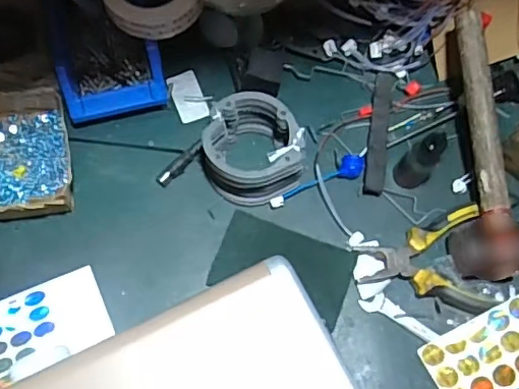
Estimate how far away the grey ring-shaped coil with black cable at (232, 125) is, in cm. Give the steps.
Endpoints: (160, 174), (301, 174)
True size ≈ 15.5 cm
Apparent size = 301 - 160 = 141 px
Focal length ≈ 590 px
Distance = focal length * true size / apparent size = 590 * 15.5 / 141 = 64.9 cm
